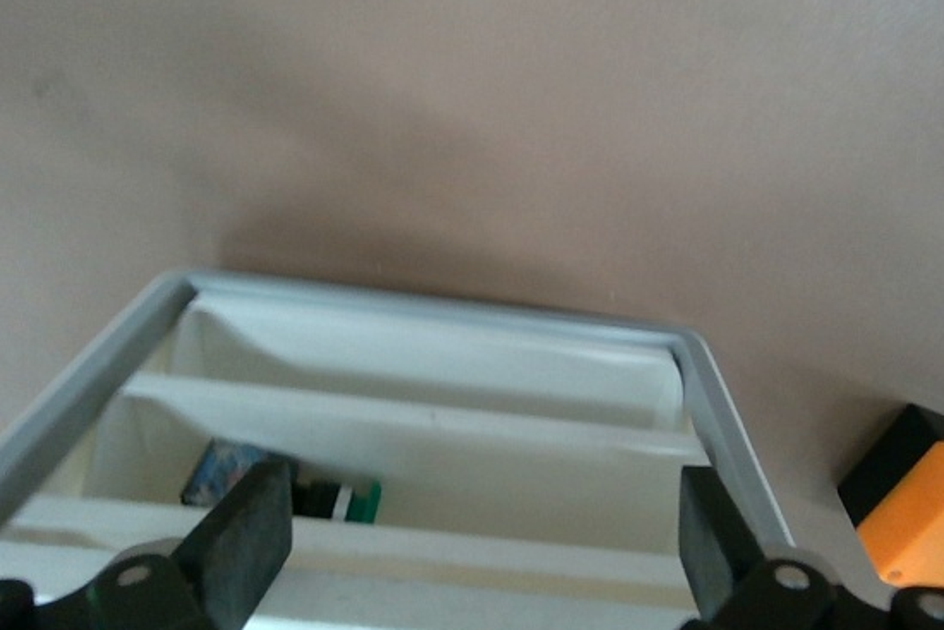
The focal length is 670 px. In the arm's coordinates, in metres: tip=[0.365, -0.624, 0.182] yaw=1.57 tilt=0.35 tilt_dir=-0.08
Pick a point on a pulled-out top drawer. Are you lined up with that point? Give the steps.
Pulled-out top drawer: pixel (436, 417)
Spot straight below the gripper: (516, 215)
Gap right in the picture ~ -0.031 m
Gap up in the picture ~ -0.057 m
Picture right, in the arm's axes = (cos(yaw), sin(yaw)) = (cos(1.57), sin(1.57)) = (0.001, 1.000)
Picture up, in the arm's axes = (-sin(yaw), cos(yaw)) = (-1.000, 0.001)
Move = gap right * picture right + gap up * picture up = -0.031 * (0.001, 1.000) + (-0.057) * (-1.000, 0.001) = (0.057, -0.031) m
Target = tip + move = (0.365, -0.624) + (0.057, -0.031) = (0.422, -0.655) m
Distance to move = sqrt(0.057**2 + (-0.031)**2) = 0.065 m
Lined up (within 0.02 m)? 0.065 >= 0.02, so no
